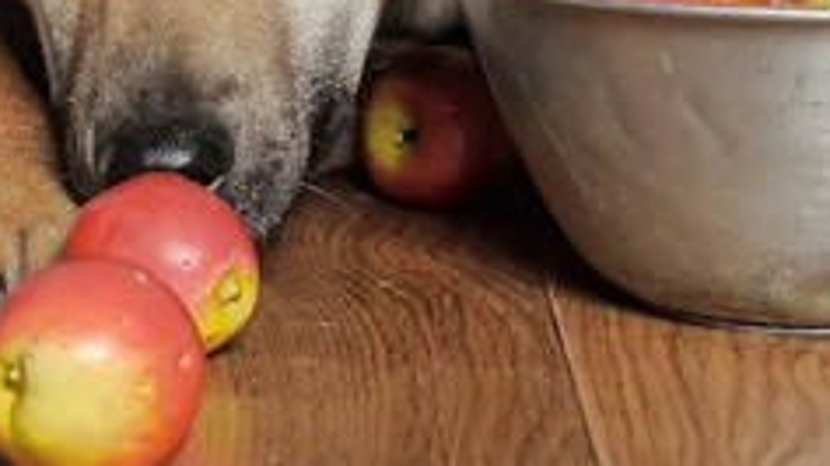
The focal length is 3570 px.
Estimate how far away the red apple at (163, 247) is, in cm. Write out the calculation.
Opposite edges: (86, 203), (253, 316)
Real span ≈ 14.7 cm
Span in pixels = √((253 − 86)² + (316 − 203)²) = 202 px
Depth = focal length × real span / span in pixels = 3570 × 14.7 / 202 = 259.8 cm
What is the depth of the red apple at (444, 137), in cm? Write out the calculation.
Opposite edges: (433, 47), (433, 207)
Real span ≈ 13.8 cm
Span in pixels = 207 − 47 = 160 px
Depth = focal length × real span / span in pixels = 3570 × 13.8 / 160 = 307.9 cm
